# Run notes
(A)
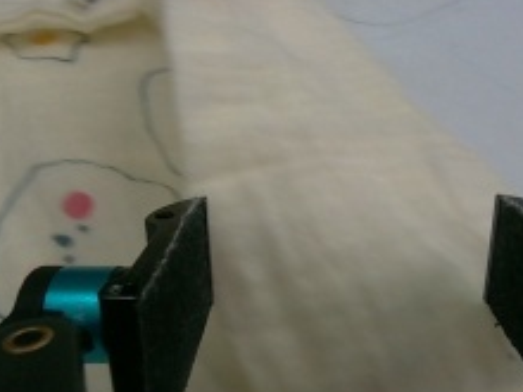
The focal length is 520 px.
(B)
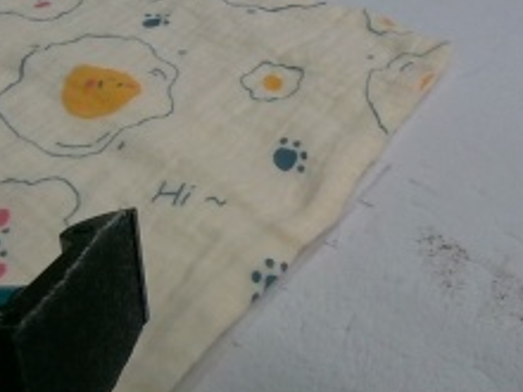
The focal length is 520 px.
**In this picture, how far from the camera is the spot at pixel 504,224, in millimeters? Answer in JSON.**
{"result_mm": 179}

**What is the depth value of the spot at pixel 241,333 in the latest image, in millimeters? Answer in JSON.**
{"result_mm": 151}

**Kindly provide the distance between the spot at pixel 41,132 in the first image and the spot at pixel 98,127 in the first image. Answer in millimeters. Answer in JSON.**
{"result_mm": 17}

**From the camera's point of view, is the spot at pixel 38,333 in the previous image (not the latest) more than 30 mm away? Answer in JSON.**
{"result": true}

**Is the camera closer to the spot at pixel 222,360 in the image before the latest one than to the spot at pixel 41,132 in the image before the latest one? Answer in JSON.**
{"result": true}

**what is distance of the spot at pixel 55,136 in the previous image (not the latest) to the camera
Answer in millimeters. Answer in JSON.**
{"result_mm": 167}

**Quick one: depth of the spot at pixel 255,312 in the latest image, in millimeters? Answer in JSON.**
{"result_mm": 156}

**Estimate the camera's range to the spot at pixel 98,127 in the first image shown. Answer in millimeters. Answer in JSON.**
{"result_mm": 170}

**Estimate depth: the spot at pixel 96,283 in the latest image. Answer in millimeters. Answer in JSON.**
{"result_mm": 85}

